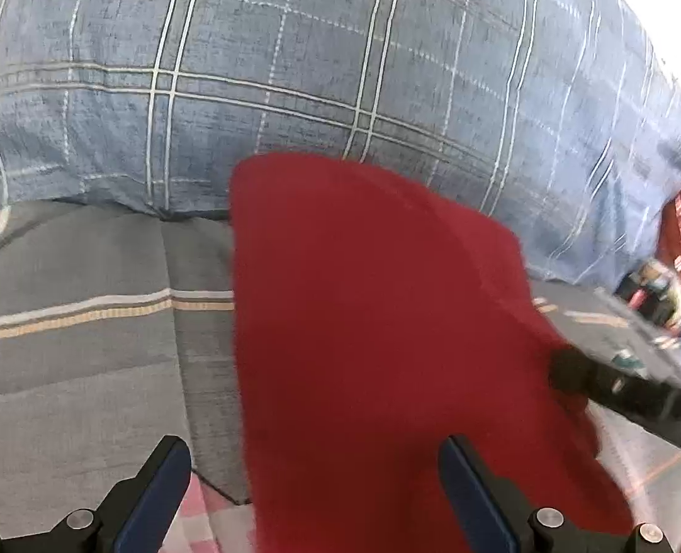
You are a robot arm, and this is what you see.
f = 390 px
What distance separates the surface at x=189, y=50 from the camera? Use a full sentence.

From the lens, the surface at x=189, y=50 is about 22.8 cm away.

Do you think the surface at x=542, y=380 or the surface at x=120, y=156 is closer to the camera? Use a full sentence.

Comparing how far the surface at x=542, y=380 and the surface at x=120, y=156 are from the camera, the nearer is the surface at x=542, y=380.

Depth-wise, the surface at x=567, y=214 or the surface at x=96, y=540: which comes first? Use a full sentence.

Comparing how far the surface at x=567, y=214 and the surface at x=96, y=540 are from the camera, the nearer is the surface at x=96, y=540.

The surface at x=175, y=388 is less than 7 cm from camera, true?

nope

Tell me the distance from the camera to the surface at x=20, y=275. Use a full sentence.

The surface at x=20, y=275 is at a depth of 17.9 cm.

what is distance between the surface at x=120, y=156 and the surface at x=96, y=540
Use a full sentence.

The surface at x=120, y=156 and the surface at x=96, y=540 sit about 26.0 cm from each other.

